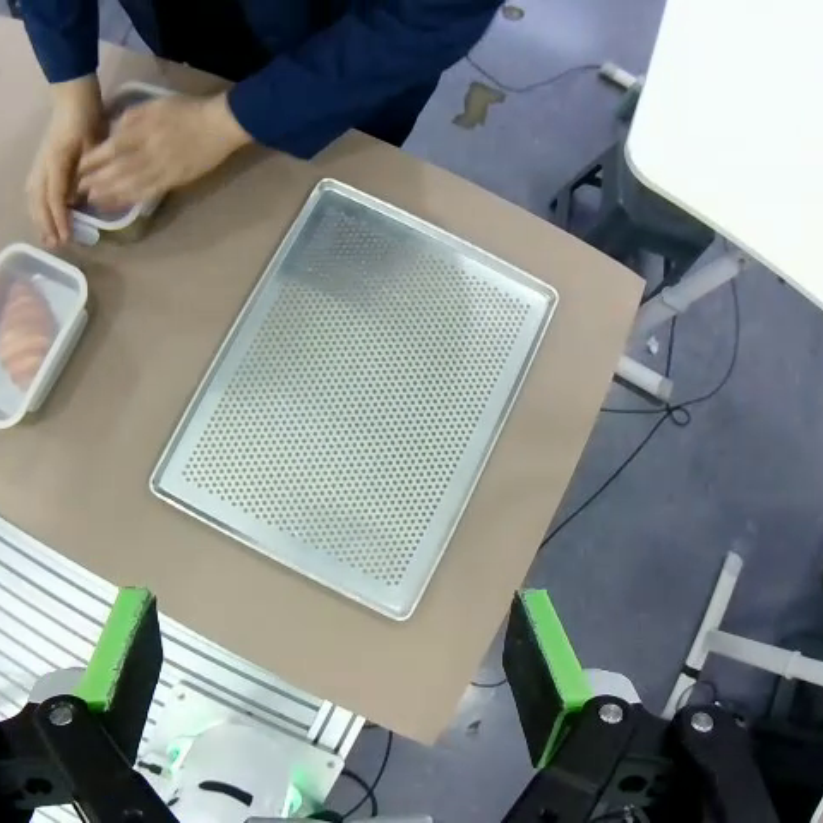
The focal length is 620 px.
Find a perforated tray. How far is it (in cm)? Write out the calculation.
Position in the image: (331, 441)
Endpoints: (274, 557), (443, 232)
Apparent size = √((443 - 274)² + (557 - 232)²) = 366 px
True size ≈ 40.7 cm
Distance = focal length × true size / apparent size = 620 × 40.7 / 366 = 68.9 cm
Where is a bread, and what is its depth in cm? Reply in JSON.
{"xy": [28, 326], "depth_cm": 64.3}
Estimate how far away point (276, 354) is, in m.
0.66
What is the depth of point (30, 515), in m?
0.64
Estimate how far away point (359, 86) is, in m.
0.53
